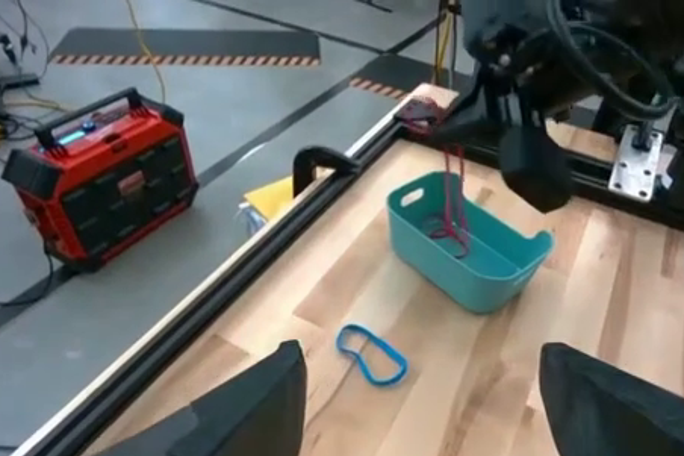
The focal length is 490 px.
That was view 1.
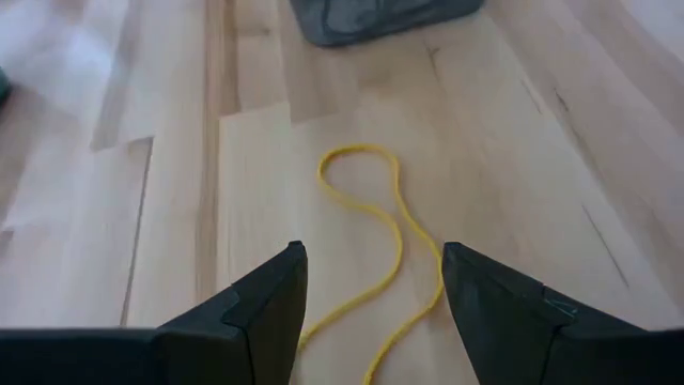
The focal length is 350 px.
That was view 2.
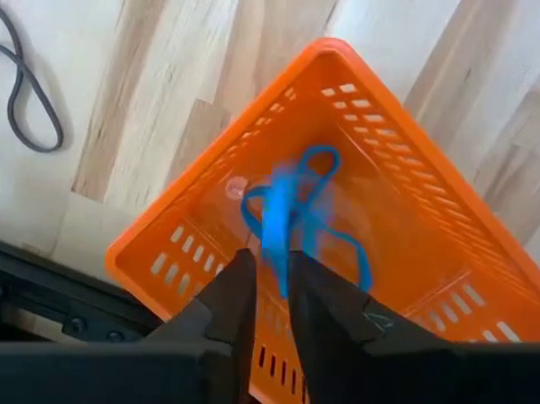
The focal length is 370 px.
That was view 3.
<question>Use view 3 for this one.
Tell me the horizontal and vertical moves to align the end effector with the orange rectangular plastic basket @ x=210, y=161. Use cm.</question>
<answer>Left: 1.9 cm; up: 2.6 cm</answer>
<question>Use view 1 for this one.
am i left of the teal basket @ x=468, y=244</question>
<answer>Yes</answer>
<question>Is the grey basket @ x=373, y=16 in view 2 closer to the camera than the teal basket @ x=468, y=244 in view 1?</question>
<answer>Yes</answer>
